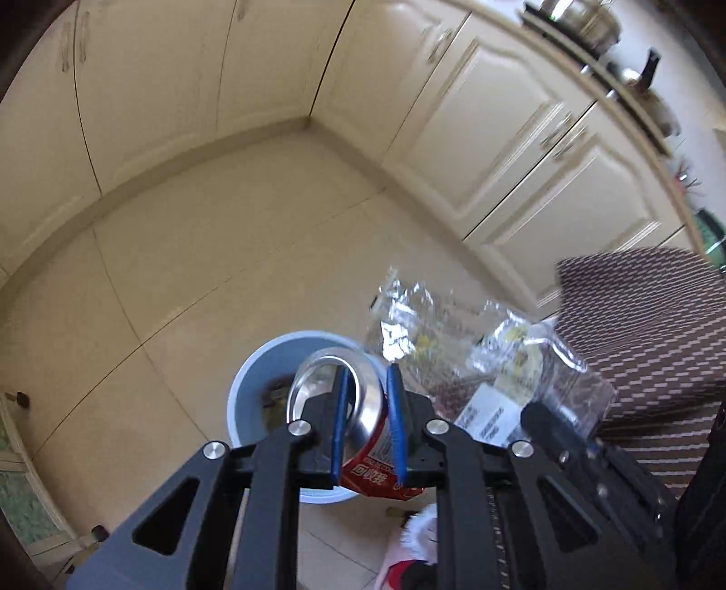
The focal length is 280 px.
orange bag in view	0
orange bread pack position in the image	no orange bread pack visible
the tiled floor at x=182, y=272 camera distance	23 inches
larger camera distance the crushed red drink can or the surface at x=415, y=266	the surface at x=415, y=266
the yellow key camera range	not in the image
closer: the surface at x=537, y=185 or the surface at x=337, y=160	the surface at x=537, y=185
